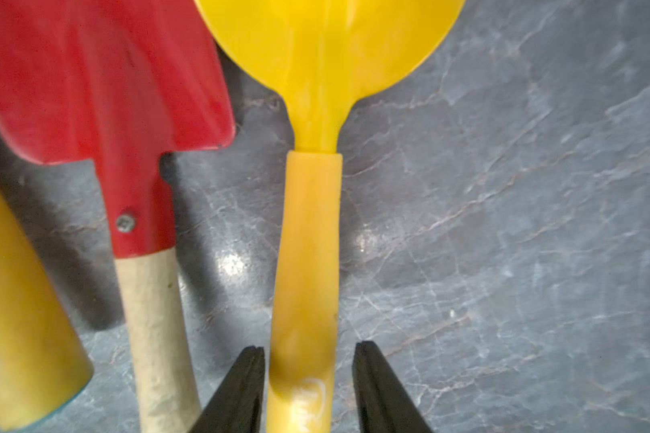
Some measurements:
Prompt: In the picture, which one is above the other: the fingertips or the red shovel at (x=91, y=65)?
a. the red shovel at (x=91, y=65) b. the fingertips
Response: a.

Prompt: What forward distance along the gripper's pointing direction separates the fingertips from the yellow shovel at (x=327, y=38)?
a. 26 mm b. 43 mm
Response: a.

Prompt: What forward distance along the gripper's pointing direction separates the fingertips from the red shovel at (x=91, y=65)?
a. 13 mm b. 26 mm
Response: b.

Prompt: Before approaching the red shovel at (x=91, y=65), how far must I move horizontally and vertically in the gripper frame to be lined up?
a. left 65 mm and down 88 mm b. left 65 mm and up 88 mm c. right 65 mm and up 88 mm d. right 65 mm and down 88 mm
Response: b.

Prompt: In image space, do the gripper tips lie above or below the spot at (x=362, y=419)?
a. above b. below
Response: a.

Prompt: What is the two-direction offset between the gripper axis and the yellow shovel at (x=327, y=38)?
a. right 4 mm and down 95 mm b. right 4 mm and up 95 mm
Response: b.

